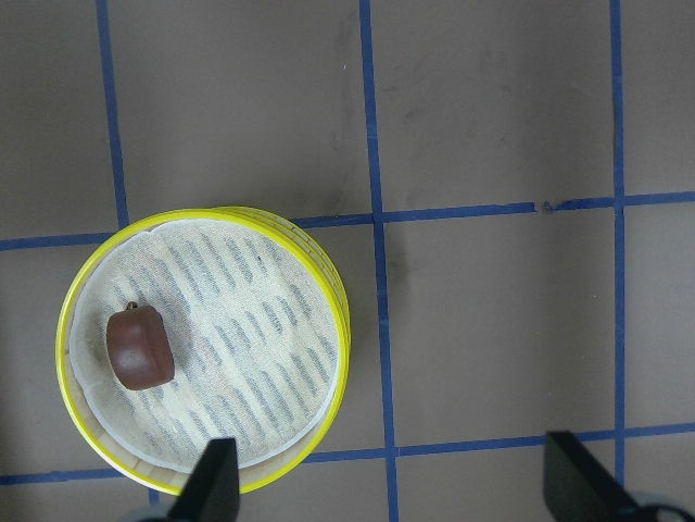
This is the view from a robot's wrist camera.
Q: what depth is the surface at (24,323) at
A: From the lens, the surface at (24,323) is about 494 mm away.
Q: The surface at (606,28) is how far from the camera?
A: The surface at (606,28) has a depth from the camera of 473 mm.
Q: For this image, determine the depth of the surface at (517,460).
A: Along the camera's viewing axis, the surface at (517,460) is 523 mm out.
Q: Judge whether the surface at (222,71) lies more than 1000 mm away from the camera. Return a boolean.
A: False
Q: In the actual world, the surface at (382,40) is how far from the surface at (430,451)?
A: In the real scene, the surface at (382,40) and the surface at (430,451) are separated by 407 mm, point to point.
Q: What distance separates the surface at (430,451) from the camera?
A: The surface at (430,451) sits 519 mm from the camera.
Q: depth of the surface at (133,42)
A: The surface at (133,42) has a depth from the camera of 464 mm.
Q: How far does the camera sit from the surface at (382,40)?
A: From the lens, the surface at (382,40) is about 469 mm away.
